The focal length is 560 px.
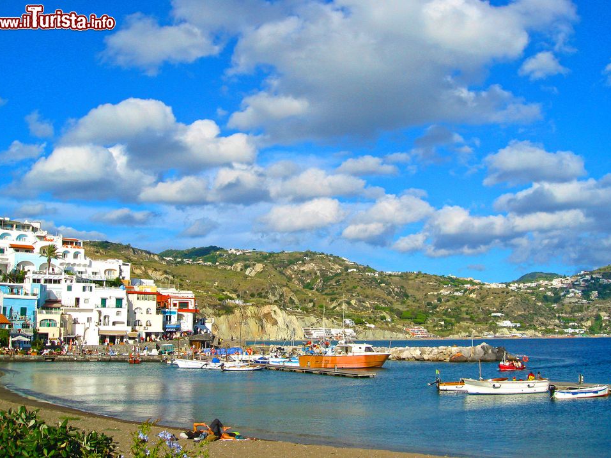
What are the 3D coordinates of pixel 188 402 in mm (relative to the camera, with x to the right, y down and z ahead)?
(-7861, 11650, 37786)

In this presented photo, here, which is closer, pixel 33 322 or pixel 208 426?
pixel 208 426

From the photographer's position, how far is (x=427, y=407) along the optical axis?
37.8 m

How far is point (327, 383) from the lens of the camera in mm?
54320

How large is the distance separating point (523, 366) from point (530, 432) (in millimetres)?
45760

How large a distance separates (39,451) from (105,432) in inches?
602

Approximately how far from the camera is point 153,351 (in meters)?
78.1

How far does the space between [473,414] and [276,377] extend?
28872mm

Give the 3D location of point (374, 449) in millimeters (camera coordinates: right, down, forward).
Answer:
(2842, 9123, 23354)

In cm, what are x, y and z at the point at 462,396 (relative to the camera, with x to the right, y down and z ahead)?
(1197, 1277, 4307)

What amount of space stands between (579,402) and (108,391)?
33942 millimetres

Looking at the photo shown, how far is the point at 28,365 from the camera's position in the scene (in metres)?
60.1

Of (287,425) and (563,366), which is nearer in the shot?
(287,425)

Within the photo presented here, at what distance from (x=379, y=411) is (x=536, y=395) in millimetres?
15462

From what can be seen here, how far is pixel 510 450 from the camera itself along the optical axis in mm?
24515

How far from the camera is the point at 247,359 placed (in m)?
73.5

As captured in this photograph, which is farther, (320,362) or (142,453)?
(320,362)

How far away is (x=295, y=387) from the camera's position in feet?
164

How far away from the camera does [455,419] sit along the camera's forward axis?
32.8m

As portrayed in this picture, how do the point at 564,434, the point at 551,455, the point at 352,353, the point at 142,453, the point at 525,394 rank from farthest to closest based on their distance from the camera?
the point at 352,353 → the point at 525,394 → the point at 564,434 → the point at 551,455 → the point at 142,453

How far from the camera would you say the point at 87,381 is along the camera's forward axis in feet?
158

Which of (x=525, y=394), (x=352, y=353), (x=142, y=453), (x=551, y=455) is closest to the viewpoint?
(x=142, y=453)

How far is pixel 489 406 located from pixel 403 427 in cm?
1126
